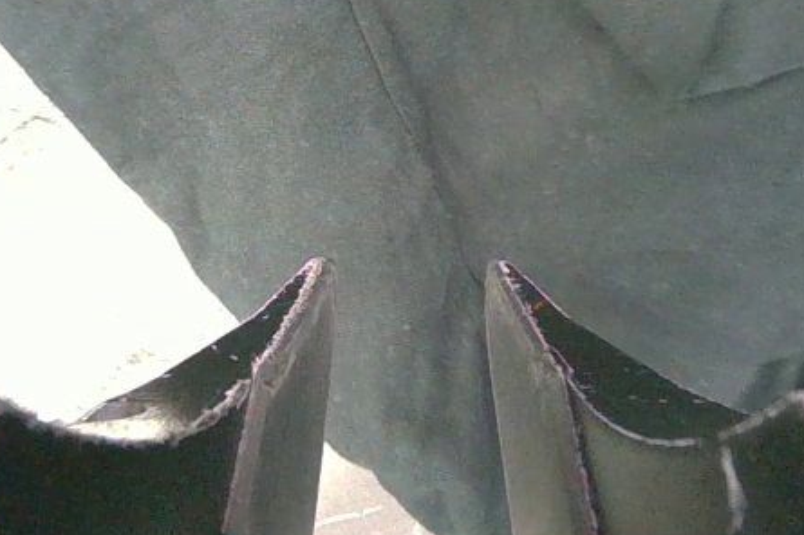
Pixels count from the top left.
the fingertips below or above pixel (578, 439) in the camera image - above
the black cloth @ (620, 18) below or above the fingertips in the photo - above
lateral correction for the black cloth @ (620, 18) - right: 5.7 cm
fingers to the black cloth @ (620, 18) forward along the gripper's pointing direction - 7.7 cm
